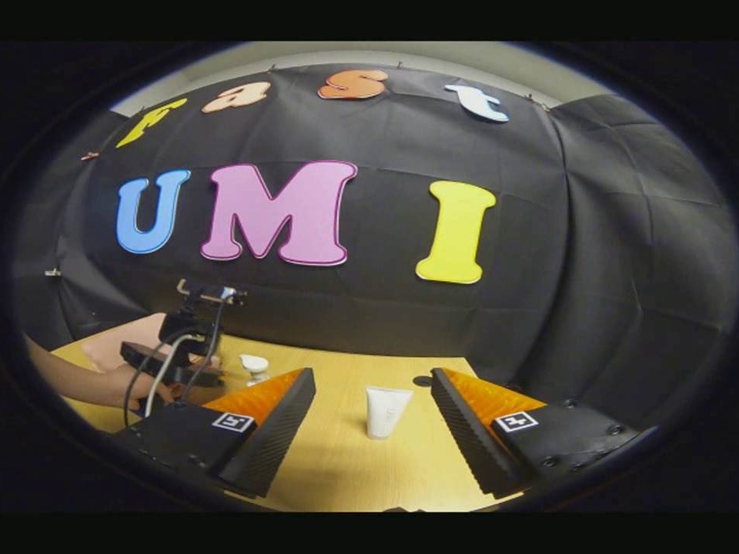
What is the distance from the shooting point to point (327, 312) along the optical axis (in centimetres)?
54.2

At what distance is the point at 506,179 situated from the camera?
0.46m

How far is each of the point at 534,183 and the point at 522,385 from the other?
718mm

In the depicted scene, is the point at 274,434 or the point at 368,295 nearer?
the point at 274,434

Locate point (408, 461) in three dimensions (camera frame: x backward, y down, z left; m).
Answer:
(-0.229, 0.306, -0.057)

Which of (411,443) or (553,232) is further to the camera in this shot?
(553,232)

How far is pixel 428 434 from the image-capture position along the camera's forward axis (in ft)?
0.97

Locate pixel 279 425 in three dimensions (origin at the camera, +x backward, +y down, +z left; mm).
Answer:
(-73, 70, 39)

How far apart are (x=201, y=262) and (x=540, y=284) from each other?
942mm

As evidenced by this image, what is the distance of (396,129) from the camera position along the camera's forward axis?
0.43 m

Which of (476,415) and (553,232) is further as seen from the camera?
(553,232)

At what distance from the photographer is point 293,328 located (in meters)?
0.56

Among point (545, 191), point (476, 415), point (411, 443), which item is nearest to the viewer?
point (476, 415)

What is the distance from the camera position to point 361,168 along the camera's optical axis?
17.97 inches

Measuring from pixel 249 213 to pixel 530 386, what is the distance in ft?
3.22

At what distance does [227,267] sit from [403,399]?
0.52 m

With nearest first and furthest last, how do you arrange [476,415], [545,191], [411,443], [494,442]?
[494,442] → [476,415] → [411,443] → [545,191]

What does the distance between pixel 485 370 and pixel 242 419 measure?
2.350 feet

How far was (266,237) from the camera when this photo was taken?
483 millimetres

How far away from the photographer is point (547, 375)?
0.48 meters

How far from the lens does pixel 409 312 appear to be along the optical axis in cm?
54.1

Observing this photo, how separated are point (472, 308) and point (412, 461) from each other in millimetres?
428

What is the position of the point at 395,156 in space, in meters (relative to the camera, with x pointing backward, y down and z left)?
(-0.452, -0.310, -0.056)
